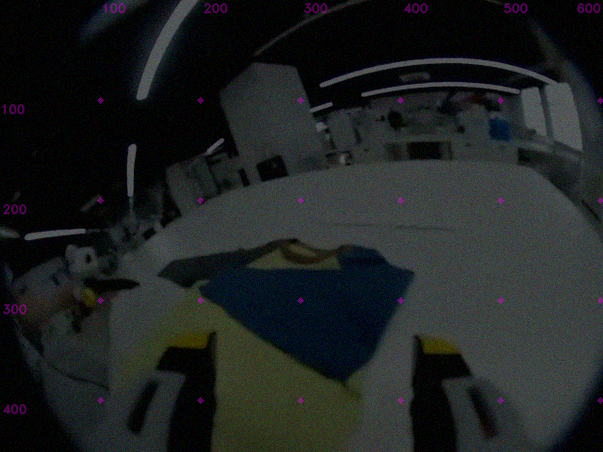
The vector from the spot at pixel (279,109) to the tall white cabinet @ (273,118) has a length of 0.2 m.
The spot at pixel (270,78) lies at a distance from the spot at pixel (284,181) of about 2.4 m.
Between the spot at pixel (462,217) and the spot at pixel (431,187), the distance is 0.2 m.
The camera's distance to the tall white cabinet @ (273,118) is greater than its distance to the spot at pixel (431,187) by 1.9 m.
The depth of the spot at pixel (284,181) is 1.1 m.
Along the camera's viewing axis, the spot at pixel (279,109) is 2.4 m out.
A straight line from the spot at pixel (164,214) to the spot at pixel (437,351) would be 6.0 m long.
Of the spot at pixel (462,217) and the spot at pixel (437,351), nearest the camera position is the spot at pixel (437,351).
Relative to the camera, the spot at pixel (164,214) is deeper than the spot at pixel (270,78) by 2.2 m.
